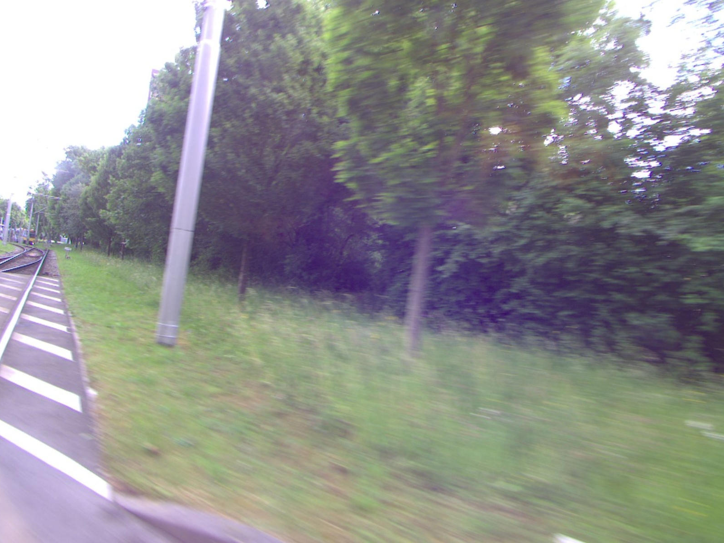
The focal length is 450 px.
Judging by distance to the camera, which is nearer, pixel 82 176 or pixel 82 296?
pixel 82 296

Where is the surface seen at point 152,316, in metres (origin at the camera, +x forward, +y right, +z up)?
(11.00, -4.98, -1.05)

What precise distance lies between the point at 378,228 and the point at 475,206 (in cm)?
1007

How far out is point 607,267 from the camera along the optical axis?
9106 mm

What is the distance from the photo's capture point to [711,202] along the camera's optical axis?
25.2 ft

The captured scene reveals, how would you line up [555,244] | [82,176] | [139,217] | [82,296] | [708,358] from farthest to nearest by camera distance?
[82,176]
[139,217]
[82,296]
[555,244]
[708,358]

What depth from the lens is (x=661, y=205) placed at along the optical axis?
9.56m

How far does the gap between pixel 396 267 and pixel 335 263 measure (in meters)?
10.8

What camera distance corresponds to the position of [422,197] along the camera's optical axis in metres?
5.70

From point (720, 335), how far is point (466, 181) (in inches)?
248

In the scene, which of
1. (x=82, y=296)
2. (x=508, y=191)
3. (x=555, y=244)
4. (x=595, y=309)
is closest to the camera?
(x=508, y=191)

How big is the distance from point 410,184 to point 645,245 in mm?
6238

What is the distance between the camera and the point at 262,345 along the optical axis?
7.58 meters

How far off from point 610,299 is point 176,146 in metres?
11.6

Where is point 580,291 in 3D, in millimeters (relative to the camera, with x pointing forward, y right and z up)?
(9520, 4816, -425)

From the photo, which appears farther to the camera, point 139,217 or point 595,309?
point 139,217

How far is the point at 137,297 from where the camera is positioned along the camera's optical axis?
15.5m

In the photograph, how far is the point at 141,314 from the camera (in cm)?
1109

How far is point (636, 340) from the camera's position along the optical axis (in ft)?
27.9

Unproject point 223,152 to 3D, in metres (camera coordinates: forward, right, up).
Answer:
(12.16, -3.65, 3.02)

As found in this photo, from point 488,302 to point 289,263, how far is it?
12.5 metres

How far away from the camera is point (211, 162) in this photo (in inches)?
473
